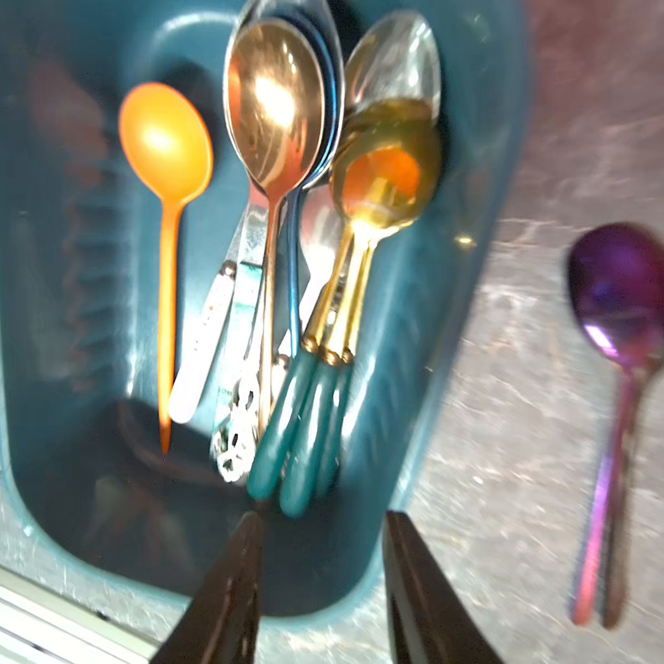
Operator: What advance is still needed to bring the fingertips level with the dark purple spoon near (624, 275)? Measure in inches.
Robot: 3.5in
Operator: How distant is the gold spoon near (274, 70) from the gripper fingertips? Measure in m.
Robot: 0.140m
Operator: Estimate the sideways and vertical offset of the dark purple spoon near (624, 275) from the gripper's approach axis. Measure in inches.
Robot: 5.1in to the right, then 1.4in up
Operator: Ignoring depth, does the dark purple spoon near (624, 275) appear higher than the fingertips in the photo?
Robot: yes
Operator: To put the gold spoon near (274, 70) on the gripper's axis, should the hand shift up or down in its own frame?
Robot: up
